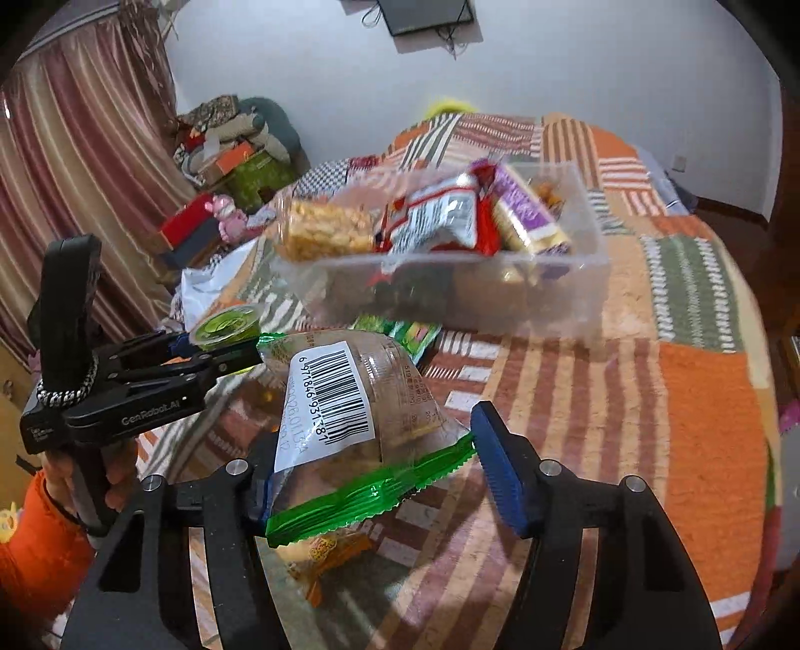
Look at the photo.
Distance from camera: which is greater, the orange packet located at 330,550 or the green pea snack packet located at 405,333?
The green pea snack packet
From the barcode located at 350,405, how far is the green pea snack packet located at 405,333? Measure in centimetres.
13.9 cm
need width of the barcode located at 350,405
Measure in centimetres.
1.3 cm
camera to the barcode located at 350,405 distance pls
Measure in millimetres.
88 mm
